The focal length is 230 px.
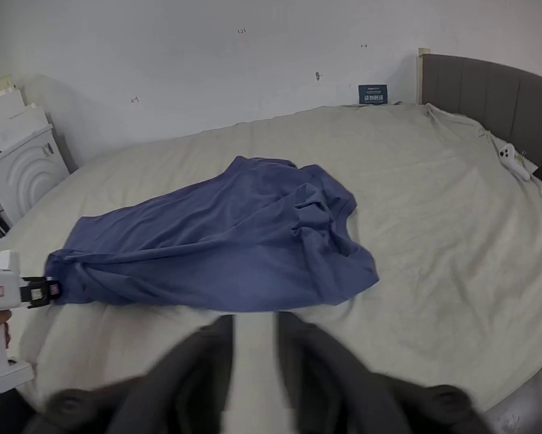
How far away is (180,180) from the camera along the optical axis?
0.596 metres

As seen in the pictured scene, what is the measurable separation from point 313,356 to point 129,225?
0.492 metres

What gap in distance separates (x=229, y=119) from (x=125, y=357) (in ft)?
3.787

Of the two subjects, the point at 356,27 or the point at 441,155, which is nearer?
the point at 441,155

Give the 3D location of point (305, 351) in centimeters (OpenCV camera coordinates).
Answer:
(1.3, 5.0, 7.7)

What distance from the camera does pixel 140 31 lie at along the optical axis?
2.635 feet

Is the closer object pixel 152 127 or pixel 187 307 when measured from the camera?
pixel 187 307

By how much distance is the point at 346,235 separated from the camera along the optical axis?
1.137 feet

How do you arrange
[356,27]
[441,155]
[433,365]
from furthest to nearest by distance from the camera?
[356,27], [441,155], [433,365]

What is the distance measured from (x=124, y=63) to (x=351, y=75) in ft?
4.000

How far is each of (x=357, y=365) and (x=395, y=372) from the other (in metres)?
0.193

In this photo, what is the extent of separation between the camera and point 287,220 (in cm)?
37.6

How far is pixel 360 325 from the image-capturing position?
0.779ft

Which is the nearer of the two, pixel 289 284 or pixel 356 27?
pixel 289 284

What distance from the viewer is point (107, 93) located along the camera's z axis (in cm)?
96.7

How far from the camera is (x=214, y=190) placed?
0.499 metres

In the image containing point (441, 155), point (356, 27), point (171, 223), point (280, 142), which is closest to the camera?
point (171, 223)

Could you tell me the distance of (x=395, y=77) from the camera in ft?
3.334

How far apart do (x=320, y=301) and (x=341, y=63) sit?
1.191m

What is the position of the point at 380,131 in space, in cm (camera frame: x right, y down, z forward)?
(37.4, -28.8, 69.4)

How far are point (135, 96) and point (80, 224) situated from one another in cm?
89.5

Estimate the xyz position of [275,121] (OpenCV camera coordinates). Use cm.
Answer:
(2.2, -41.7, 95.8)

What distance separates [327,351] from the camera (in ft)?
0.235
